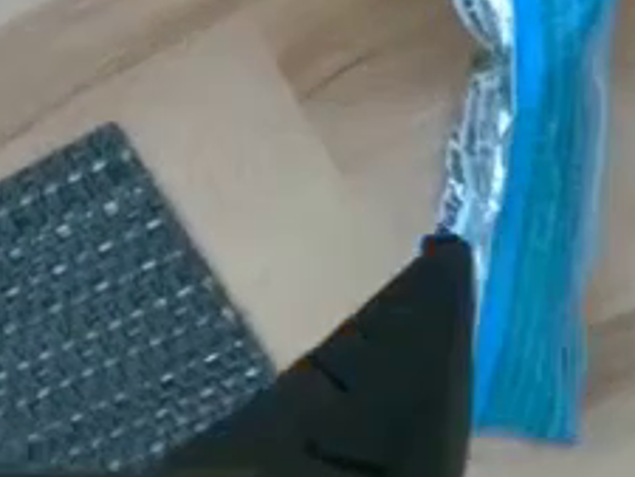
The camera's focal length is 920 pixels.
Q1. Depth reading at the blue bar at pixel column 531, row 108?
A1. Along the camera's viewing axis, the blue bar at pixel column 531, row 108 is 129mm out.

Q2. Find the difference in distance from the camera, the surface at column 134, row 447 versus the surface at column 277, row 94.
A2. How much farther the surface at column 134, row 447 is than the surface at column 277, row 94 from the camera: 37mm.

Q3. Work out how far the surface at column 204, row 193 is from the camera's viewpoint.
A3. In this image, the depth of the surface at column 204, row 193 is roughly 178mm.

